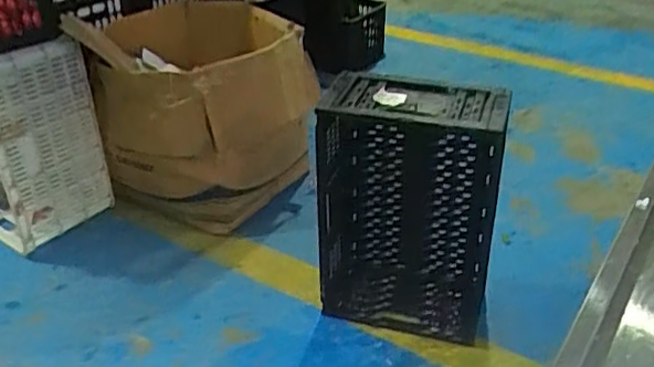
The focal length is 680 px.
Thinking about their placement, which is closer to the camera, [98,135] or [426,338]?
[426,338]

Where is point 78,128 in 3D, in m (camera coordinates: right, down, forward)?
(-0.799, -0.176, 2.177)

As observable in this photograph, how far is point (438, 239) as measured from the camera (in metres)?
1.793

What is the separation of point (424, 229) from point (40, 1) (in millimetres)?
1481

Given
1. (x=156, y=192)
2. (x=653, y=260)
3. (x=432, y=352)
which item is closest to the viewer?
(x=653, y=260)

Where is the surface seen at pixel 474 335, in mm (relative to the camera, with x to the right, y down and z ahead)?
(385, 397, 1764)

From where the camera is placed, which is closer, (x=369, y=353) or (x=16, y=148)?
(x=369, y=353)

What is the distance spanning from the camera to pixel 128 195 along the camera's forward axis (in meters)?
2.389

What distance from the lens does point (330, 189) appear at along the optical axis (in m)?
1.615

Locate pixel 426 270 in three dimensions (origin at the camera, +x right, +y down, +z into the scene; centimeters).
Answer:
(27.1, 23.5, 183.0)

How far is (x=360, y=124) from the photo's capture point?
60.31 inches

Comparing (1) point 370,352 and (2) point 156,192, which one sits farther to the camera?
(2) point 156,192

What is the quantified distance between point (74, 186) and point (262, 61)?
75.2cm

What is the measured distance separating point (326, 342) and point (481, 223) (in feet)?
1.594

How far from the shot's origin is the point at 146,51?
98.66 inches

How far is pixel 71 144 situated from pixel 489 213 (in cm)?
133.5

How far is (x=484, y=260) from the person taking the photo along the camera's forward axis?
1.739 metres

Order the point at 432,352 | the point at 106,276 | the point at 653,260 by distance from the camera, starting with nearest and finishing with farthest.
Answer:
the point at 653,260 → the point at 432,352 → the point at 106,276

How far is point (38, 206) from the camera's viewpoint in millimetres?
2165

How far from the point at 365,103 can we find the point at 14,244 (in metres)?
1.357

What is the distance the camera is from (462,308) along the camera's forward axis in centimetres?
178.5

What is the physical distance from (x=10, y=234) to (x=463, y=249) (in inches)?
57.43

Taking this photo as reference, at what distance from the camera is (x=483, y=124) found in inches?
53.82
